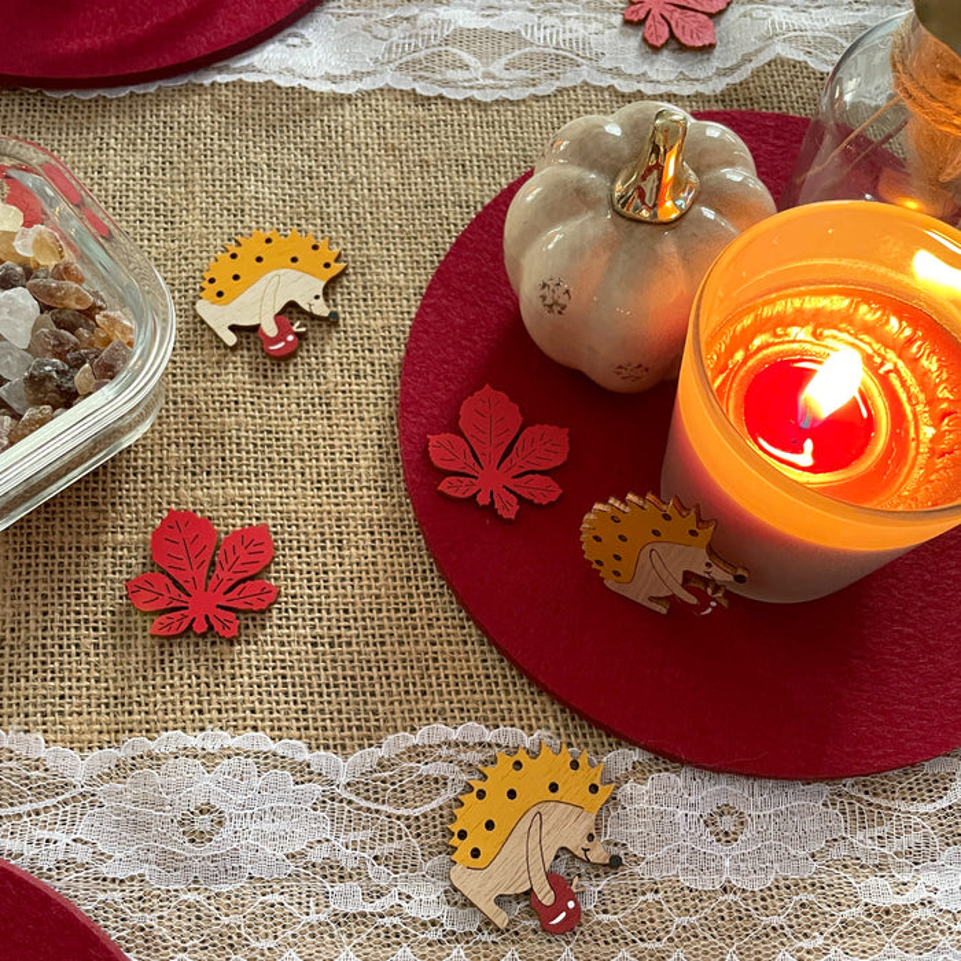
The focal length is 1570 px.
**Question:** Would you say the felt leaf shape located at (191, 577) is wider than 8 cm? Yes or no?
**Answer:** No.

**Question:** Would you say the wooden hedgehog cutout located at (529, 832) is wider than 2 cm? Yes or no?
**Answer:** Yes.

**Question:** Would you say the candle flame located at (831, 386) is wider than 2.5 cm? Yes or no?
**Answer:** No.

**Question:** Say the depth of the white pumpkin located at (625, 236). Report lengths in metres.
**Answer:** I'd estimate 0.401 m.

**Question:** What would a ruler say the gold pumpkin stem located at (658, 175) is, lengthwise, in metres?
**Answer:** About 0.029 m, I think.

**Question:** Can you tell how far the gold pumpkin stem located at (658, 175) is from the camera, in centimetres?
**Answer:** It's 39.2 cm away.

